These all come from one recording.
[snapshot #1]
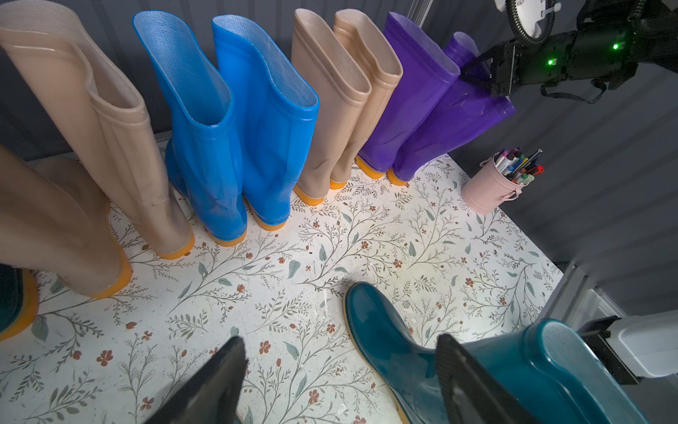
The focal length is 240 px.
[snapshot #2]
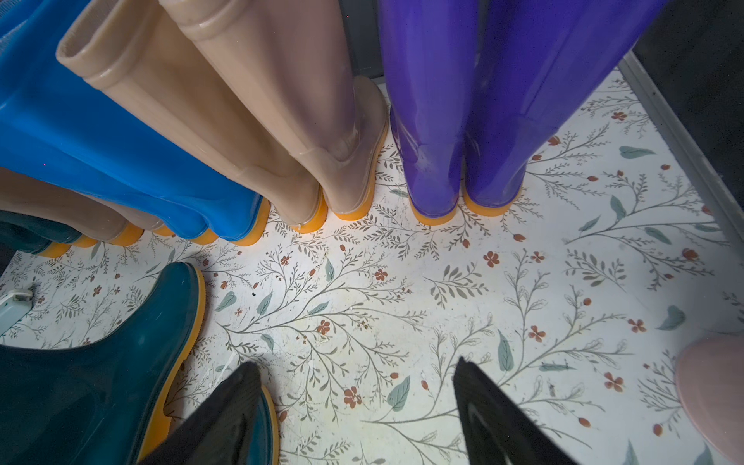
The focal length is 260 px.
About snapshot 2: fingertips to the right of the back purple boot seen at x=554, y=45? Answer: no
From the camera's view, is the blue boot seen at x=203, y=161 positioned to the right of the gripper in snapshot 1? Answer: no
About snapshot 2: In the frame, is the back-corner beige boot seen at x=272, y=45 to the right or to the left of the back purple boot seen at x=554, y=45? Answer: left
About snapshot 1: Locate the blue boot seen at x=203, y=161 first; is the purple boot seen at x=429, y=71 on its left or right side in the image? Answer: right
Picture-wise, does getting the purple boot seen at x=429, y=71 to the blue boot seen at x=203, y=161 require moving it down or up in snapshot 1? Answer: down
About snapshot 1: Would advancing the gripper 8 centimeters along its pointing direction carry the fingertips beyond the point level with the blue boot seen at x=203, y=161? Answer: no
